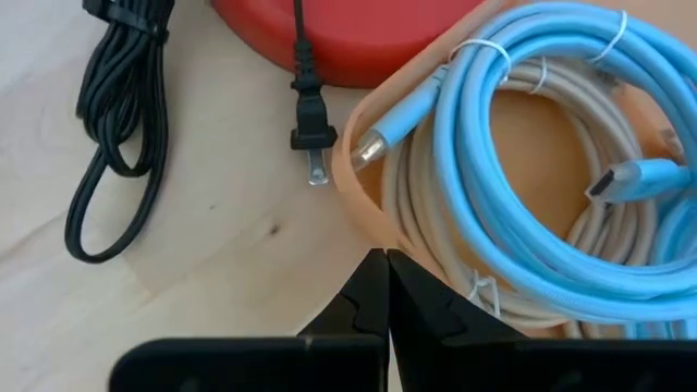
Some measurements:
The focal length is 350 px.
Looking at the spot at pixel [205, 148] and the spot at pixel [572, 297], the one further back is the spot at pixel [205, 148].
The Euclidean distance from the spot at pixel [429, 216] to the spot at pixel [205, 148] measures 0.09 m.
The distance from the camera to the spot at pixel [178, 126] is 0.13 m.
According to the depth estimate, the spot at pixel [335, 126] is 0.15 m from the camera.
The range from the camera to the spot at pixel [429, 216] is 0.13 m.
